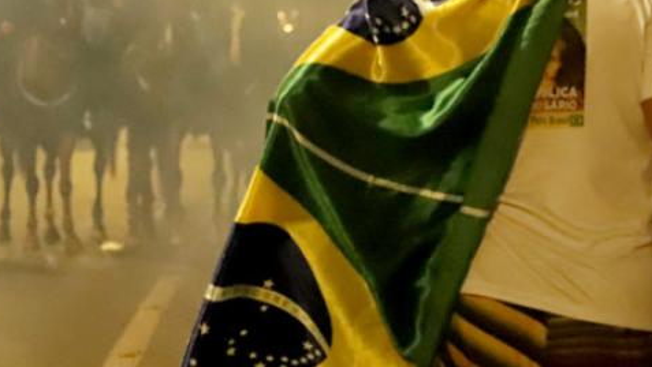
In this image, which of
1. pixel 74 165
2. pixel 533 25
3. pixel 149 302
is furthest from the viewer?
pixel 74 165

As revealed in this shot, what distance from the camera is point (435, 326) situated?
2.79 m

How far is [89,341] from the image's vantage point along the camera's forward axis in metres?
7.81

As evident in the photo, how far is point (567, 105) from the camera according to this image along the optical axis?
2.70m

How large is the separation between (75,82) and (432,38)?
28.3 feet

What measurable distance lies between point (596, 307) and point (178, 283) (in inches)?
278

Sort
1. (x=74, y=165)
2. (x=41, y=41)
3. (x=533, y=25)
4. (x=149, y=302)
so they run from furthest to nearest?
(x=74, y=165)
(x=41, y=41)
(x=149, y=302)
(x=533, y=25)

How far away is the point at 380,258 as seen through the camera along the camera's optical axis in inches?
110

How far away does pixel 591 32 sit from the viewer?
8.81ft

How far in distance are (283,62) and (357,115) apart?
9.64 m

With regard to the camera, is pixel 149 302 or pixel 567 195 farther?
pixel 149 302

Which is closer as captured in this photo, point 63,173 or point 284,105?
point 284,105

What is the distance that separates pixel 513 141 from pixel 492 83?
86 millimetres

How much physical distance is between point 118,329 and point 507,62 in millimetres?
5630

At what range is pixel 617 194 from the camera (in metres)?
2.72

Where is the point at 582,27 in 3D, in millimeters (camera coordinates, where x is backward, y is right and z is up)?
(-2686, 362, 220)

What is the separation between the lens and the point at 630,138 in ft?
8.91

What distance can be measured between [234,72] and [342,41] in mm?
9613

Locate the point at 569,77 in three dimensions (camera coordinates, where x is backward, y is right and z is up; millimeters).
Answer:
(-2699, 344, 151)

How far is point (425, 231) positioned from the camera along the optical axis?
2.78m

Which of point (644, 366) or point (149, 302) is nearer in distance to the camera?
point (644, 366)

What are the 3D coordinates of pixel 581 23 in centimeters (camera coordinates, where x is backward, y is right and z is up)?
(-268, 36, 23)

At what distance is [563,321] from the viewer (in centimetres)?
271
